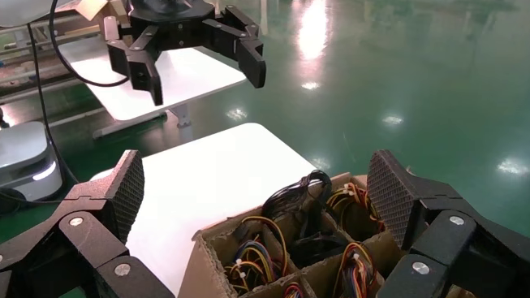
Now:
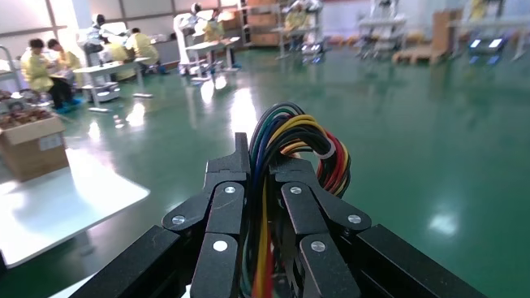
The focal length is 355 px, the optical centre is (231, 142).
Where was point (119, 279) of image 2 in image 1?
on the gripper
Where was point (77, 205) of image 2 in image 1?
[177, 79]
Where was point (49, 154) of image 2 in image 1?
hidden
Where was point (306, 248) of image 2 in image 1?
on the gripper
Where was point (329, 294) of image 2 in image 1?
on the gripper
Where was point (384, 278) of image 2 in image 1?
on the gripper
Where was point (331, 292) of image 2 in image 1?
on the gripper
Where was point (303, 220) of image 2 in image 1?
on the gripper
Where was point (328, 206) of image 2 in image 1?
on the gripper
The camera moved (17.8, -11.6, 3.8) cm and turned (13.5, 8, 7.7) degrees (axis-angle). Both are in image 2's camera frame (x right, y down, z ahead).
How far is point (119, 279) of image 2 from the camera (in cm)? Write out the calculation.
Match in image 1: it moves with the camera, so can't triangulate
Estimated depth: about 7.9 cm
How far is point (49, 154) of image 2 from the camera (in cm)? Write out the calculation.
Match in image 1: hidden, so can't triangulate
Estimated depth: about 182.1 cm
